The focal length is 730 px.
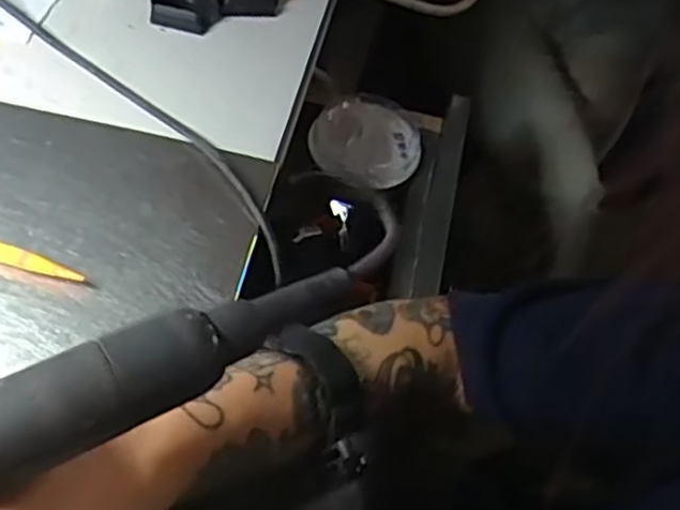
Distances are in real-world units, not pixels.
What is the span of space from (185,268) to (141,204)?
4.6cm

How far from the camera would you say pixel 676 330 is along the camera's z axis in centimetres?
31.3

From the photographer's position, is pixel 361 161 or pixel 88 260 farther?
pixel 361 161

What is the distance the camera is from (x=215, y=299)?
0.36 metres

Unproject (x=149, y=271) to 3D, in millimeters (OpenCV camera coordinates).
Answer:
(-96, 8, 360)

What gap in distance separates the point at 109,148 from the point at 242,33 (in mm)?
133

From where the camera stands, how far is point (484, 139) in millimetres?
775

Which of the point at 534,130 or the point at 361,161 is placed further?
the point at 534,130

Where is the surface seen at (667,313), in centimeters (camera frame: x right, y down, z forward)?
(13.7, 2.5, 32.3)

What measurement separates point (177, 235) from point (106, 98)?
11.0 cm

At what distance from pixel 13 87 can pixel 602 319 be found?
344mm

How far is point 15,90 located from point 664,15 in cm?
84.0

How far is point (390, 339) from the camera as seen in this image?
0.35 metres

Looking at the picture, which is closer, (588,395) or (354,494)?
(354,494)

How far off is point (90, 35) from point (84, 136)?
3.47 inches

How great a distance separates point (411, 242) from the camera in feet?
1.79

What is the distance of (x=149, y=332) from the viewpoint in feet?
0.62

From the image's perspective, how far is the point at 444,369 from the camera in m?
0.36

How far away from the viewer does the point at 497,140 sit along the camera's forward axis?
0.78 meters

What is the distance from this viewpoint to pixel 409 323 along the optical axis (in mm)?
362

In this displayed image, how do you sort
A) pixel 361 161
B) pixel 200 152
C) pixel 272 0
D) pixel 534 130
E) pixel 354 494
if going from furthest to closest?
pixel 534 130, pixel 361 161, pixel 272 0, pixel 200 152, pixel 354 494

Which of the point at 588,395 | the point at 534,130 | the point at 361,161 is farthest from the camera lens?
the point at 534,130

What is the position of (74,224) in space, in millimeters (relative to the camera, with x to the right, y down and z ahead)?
(-137, -16, 366)
